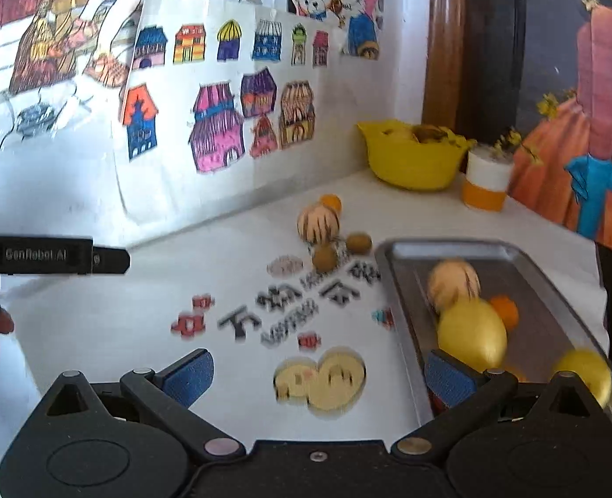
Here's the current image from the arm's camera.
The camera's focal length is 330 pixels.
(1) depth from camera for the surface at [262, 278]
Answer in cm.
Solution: Looks like 33.0 cm.
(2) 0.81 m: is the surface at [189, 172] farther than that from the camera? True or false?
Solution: false
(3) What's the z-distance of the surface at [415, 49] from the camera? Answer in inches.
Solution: Maybe 22.9 in.
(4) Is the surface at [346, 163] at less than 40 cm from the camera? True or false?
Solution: false
